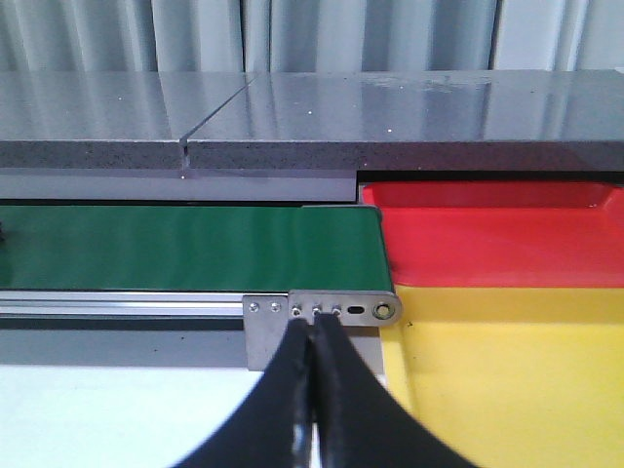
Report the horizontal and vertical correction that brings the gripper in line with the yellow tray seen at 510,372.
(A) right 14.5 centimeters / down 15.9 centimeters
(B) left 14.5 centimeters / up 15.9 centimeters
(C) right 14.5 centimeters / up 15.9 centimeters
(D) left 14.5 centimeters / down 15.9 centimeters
A
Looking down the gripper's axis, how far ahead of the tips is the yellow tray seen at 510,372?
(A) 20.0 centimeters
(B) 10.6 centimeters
A
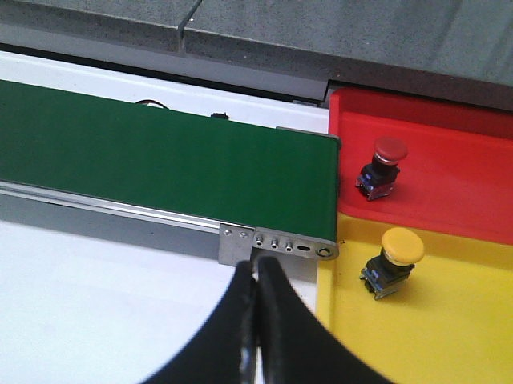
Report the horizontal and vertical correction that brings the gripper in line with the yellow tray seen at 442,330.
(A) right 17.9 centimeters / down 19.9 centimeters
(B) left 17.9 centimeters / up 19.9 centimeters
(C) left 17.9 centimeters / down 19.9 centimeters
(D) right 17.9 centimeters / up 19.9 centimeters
A
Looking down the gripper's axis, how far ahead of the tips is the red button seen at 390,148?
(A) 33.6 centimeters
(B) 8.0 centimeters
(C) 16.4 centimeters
A
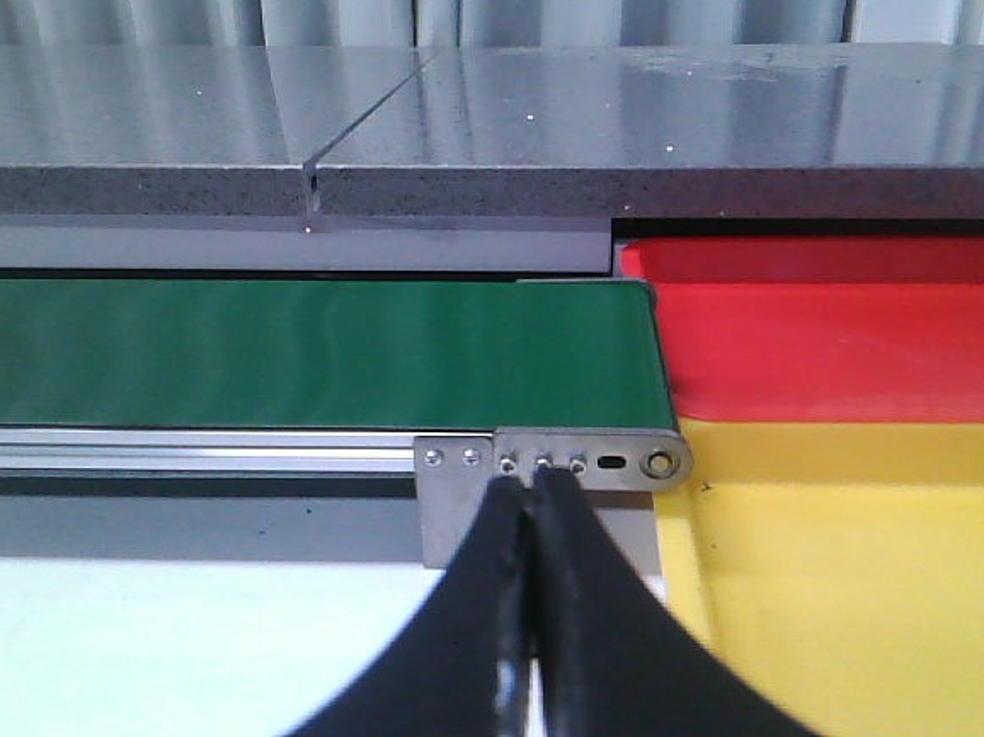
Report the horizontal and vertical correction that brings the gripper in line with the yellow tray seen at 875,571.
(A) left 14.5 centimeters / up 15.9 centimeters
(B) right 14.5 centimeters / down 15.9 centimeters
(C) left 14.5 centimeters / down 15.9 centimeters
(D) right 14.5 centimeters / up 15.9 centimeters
B
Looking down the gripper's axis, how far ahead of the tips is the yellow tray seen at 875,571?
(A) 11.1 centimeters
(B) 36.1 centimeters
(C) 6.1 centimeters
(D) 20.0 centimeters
D
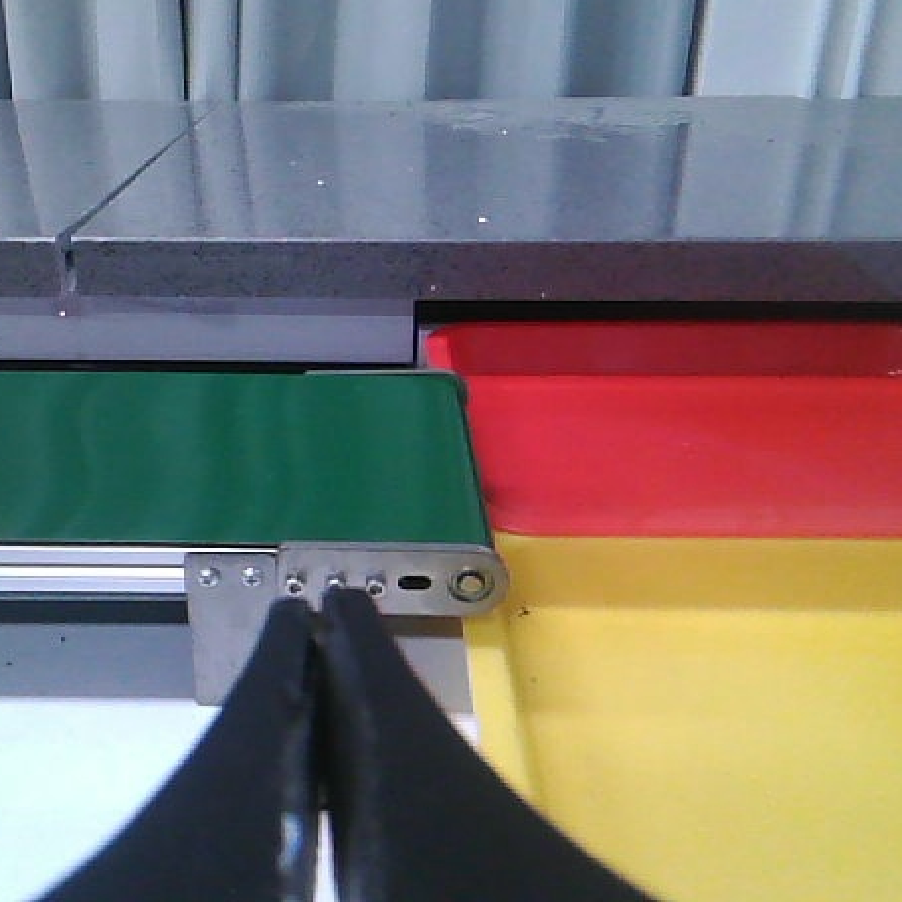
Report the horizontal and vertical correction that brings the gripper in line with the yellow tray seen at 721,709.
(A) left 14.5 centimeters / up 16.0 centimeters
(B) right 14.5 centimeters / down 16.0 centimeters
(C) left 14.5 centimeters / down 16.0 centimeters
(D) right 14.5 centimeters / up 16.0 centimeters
B
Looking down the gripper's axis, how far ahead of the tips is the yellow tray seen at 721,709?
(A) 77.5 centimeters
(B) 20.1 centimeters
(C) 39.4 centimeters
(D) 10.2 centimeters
B
